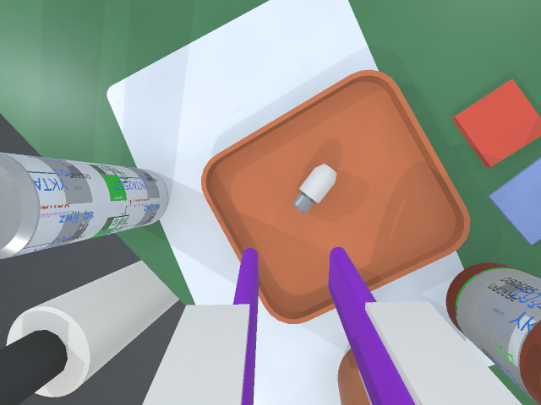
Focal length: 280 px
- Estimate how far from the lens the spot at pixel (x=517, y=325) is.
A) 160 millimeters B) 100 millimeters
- A) 160 millimeters
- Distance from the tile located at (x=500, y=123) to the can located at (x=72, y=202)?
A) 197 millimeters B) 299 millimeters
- B) 299 millimeters
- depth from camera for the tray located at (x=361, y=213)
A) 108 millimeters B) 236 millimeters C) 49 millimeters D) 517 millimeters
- B) 236 millimeters
